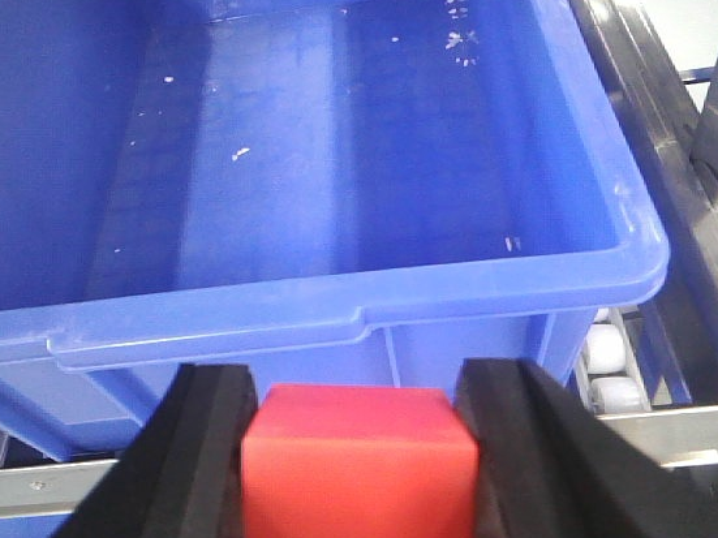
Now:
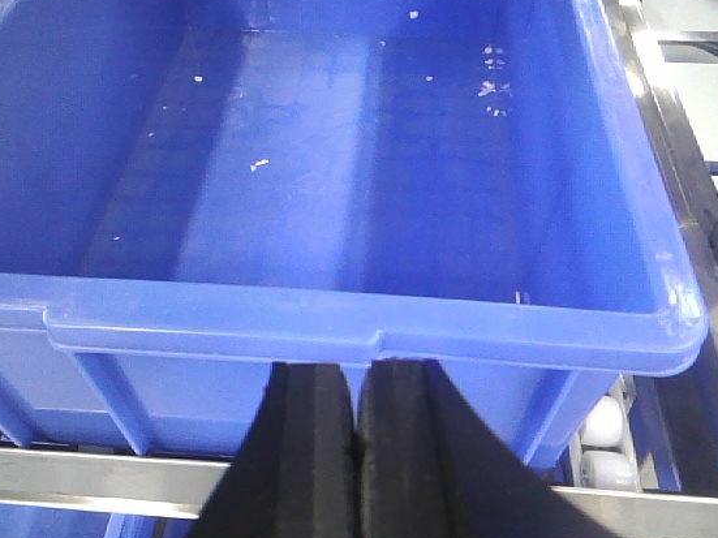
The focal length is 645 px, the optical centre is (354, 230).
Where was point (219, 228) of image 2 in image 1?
[213, 224]
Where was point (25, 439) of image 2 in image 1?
[63, 454]
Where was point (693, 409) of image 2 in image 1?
[692, 323]
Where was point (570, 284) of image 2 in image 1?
[549, 226]
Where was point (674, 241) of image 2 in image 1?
[631, 173]
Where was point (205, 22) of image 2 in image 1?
[166, 21]
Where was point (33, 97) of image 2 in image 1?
[8, 131]
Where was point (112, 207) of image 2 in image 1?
[108, 221]
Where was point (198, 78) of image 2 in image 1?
[169, 79]
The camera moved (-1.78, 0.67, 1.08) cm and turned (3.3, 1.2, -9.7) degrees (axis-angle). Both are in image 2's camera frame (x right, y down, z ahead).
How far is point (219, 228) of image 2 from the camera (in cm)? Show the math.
Same point in image 1: (213, 224)
Lens distortion: small
Without the rotation = (213, 224) rotated by (-3.3, -1.2, 9.7) degrees = (199, 236)
Shift in x = 199 - 219 = -20 px
Pixels from centre = 199 - 354 = -155 px
Depth = (focal length * move right - pixels from centre * move ahead) / shift = (645 * (-1.78) - (-155) * 1.08) / (-20) = (-1148.1 - (-167.4)) / (-20) = -980.7 / (-20) = 49.0 cm
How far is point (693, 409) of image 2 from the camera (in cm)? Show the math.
Same point in image 1: (692, 323)
Lens distortion: small
Without the rotation = (692, 323) rotated by (-3.3, -1.2, 9.7) degrees = (656, 415)
Shift in x = 656 - 693 = -37 px
Pixels from centre = 656 - 354 = 302 px
Depth = (focal length * move right - pixels from centre * move ahead) / shift = (645 * (-1.78) - 302 * 1.08) / (-37) = (-1148.1 - 326.16) / (-37) = -1474.26 / (-37) = 39.8 cm
